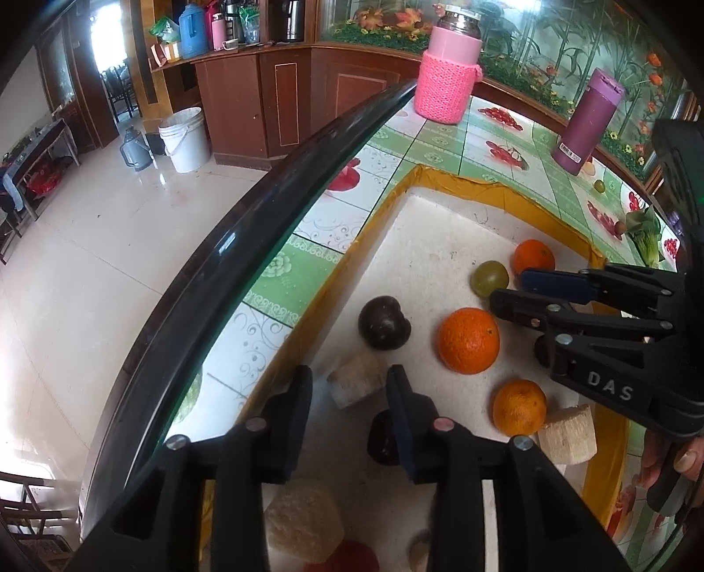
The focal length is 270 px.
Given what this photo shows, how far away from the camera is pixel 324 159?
0.209 metres

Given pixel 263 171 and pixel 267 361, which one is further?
pixel 263 171

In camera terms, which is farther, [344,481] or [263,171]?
[263,171]

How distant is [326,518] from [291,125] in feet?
4.848

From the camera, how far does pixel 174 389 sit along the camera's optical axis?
11.6cm

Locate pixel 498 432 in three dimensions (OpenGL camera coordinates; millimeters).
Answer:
(84, -72, -121)

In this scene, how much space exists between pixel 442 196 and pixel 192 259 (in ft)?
0.639

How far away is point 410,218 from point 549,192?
231mm

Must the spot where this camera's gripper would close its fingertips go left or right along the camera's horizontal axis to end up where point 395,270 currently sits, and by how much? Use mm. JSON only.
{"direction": "right", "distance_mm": 30}

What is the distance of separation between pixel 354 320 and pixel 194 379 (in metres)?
0.094

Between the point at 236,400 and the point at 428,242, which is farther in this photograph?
the point at 428,242

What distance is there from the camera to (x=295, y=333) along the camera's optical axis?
4.05 inches

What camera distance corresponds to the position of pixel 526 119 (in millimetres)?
350

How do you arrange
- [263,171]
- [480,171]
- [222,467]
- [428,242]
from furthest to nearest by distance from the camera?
[263,171]
[480,171]
[428,242]
[222,467]

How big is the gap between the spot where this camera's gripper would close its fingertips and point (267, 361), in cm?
4.2

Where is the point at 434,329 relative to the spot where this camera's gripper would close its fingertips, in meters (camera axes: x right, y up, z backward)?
(0.050, 0.020, -0.019)

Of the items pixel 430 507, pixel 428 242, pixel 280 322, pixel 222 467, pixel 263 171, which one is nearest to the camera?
pixel 222 467

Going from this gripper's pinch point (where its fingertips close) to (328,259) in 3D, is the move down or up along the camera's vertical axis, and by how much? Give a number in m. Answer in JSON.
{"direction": "up", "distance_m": 0.062}

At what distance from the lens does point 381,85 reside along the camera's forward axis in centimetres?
88.2

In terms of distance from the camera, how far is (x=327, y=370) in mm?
133

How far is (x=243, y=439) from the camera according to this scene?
64 mm

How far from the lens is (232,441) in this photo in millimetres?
63

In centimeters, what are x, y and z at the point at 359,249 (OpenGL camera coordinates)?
(0.6, 2.7, -13.6)

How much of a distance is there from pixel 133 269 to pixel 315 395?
4.391 ft

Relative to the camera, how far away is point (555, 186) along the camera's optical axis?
10.42 inches

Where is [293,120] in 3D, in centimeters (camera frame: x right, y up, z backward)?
(-27.7, 92.1, -111.8)

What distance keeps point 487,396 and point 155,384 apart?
18.4 centimetres
